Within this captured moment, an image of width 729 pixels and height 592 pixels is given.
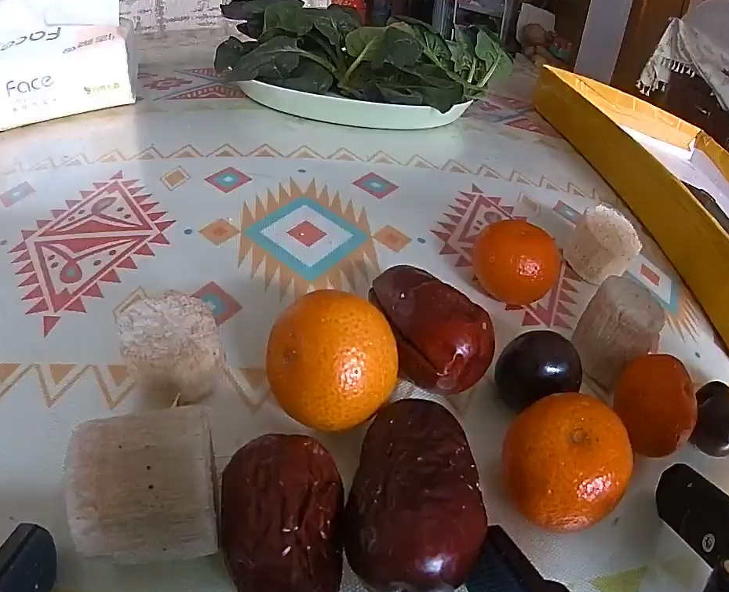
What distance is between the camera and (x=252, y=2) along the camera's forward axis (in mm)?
331

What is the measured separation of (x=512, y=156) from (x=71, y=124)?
28.8 centimetres

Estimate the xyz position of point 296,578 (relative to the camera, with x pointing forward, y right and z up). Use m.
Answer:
(0.079, -0.011, -0.053)

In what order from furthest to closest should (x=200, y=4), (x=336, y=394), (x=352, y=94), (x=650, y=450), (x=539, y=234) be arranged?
(x=200, y=4)
(x=352, y=94)
(x=539, y=234)
(x=650, y=450)
(x=336, y=394)

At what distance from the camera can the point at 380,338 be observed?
117 millimetres

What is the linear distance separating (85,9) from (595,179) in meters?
0.367

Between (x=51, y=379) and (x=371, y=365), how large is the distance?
0.324ft

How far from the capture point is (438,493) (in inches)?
3.64

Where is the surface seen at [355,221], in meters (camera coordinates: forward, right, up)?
(0.208, -0.003, 0.032)

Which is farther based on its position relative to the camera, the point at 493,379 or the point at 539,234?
the point at 539,234

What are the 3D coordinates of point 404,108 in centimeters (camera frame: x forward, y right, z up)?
(27.5, 2.8, 11.3)

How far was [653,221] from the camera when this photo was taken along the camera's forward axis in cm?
26.3

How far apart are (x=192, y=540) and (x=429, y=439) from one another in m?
0.056

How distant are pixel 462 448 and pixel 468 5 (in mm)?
4005

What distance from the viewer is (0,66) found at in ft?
0.740

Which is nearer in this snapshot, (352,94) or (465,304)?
(465,304)

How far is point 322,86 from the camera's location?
28.0 cm

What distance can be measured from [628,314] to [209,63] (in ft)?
1.216

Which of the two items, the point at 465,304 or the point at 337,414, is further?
the point at 465,304

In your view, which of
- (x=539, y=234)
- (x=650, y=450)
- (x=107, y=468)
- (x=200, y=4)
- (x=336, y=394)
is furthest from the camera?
(x=200, y=4)

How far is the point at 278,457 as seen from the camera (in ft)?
0.312

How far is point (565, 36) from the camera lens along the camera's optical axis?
108.86 inches

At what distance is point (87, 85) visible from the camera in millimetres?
261
